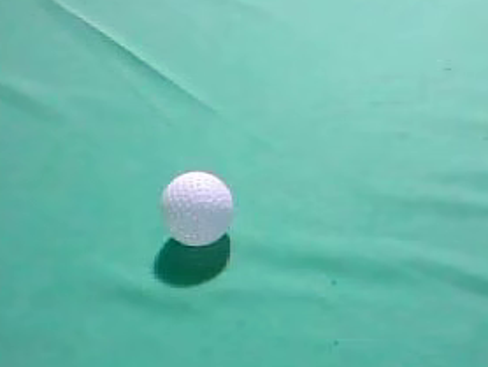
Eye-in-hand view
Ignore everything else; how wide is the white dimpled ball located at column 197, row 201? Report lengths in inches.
1.4 in
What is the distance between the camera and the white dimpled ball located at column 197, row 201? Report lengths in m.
0.443 m
